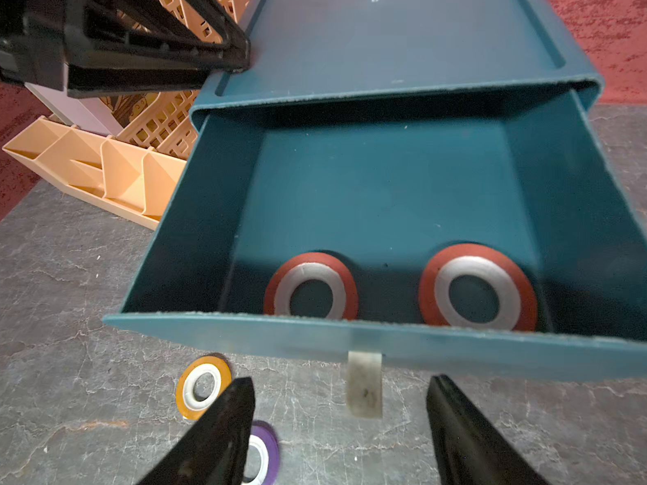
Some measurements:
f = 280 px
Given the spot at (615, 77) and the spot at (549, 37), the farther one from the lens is the spot at (615, 77).
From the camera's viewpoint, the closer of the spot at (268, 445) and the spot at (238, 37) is the spot at (238, 37).
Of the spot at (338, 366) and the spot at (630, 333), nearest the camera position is the spot at (630, 333).
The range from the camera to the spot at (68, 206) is 47.2 cm.
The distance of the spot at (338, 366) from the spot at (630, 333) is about 22.9 cm.
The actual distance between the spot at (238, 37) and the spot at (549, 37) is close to 15.5 cm.
